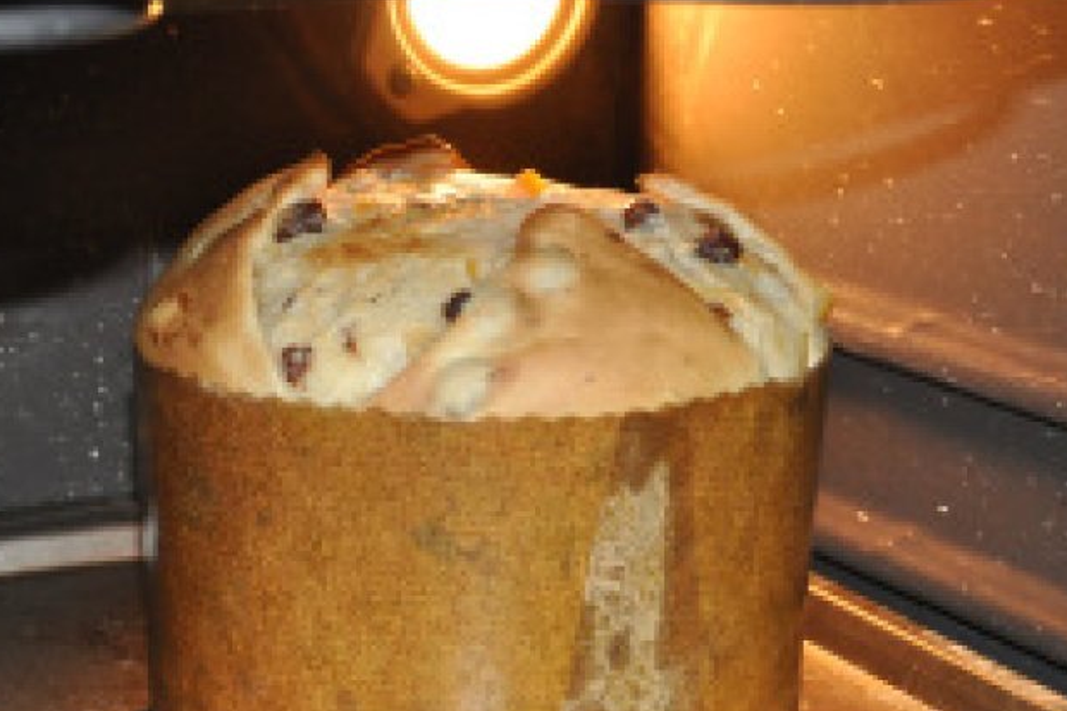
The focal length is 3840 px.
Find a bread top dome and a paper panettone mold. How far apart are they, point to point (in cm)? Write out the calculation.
Bread top dome: pixel (477, 295), depth ≈ 92.0 cm
Paper panettone mold: pixel (479, 501), depth ≈ 91.0 cm
Gap across the image ≈ 5.0 cm
Depth gap = 92.0 − 91.0 = 1.0 cm
Distance = √(gap across the image² + depth gap²) = √(5.0² + 1.0²) = 5.1 cm
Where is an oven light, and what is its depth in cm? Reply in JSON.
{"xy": [487, 16], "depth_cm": 117.2}
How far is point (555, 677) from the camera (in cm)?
92.3
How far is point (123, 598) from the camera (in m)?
1.124
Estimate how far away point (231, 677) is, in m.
0.959
